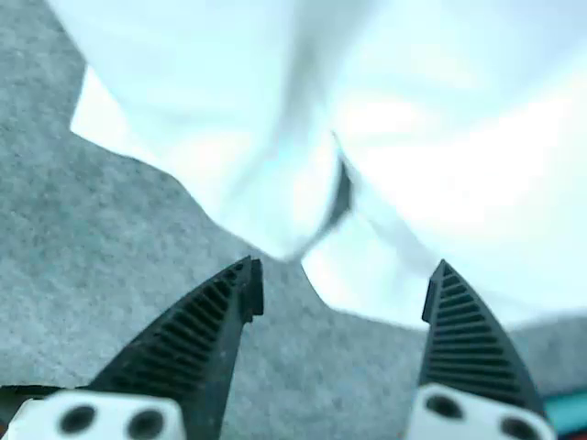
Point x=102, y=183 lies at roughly 16.5 cm from the camera.
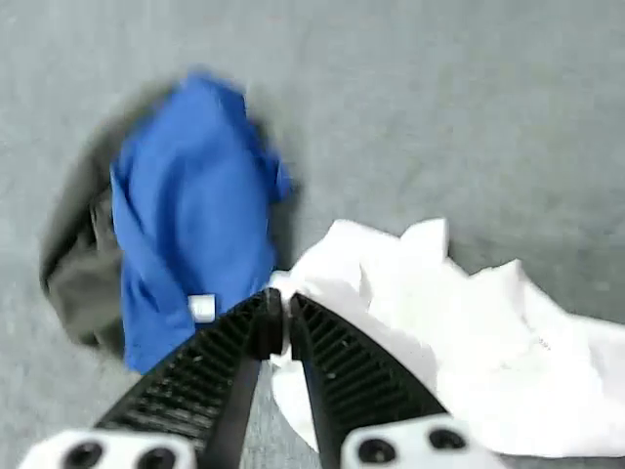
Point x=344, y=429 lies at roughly 8.1 cm from the camera.
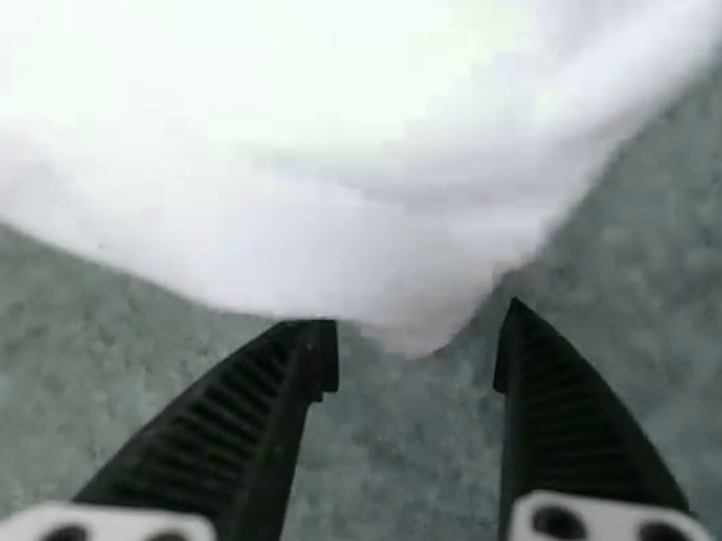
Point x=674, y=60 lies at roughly 11.7 cm from the camera.
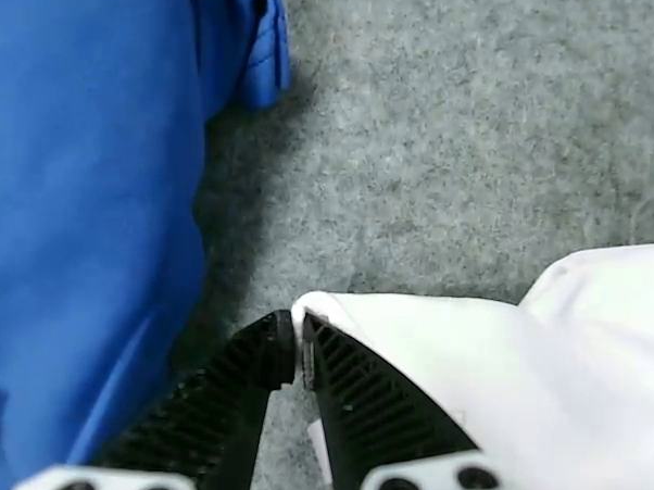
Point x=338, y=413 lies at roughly 9.3 cm from the camera.
